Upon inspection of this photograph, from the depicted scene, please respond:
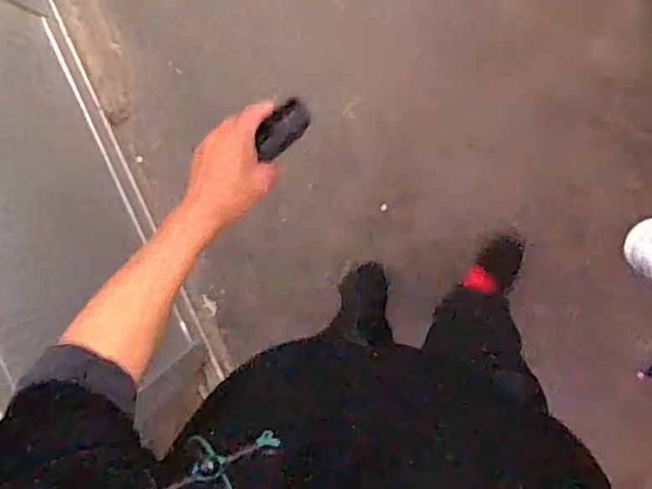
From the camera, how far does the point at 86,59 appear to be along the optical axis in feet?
4.62

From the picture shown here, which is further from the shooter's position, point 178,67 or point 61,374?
point 178,67

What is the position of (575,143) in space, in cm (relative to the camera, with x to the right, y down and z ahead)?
(52.3, -21.2, 133.4)

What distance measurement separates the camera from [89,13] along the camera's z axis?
4.626 feet

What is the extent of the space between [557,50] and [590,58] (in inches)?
2.60

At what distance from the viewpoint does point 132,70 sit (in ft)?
4.67

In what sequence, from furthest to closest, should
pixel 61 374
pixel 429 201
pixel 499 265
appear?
pixel 429 201 > pixel 499 265 > pixel 61 374

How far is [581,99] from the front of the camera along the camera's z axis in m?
1.31

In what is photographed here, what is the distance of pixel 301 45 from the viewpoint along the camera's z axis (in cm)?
139.9

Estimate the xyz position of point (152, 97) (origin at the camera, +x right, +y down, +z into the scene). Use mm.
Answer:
(-393, -332, 1437)

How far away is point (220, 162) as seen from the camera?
0.61 meters

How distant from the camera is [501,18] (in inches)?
52.95

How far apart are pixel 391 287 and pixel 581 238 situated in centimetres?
41.3

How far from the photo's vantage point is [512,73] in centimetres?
133.7

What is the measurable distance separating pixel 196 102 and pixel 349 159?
1.225 ft

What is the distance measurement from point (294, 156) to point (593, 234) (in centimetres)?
65.7

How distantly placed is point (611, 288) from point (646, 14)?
1.821 feet

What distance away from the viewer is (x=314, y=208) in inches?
55.22

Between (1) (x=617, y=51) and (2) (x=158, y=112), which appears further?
(2) (x=158, y=112)

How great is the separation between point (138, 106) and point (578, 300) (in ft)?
3.46

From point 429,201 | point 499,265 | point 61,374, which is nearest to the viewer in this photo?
point 61,374

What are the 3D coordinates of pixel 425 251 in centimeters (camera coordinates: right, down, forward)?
(21.8, 1.6, 139.3)

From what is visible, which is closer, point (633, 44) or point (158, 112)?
point (633, 44)
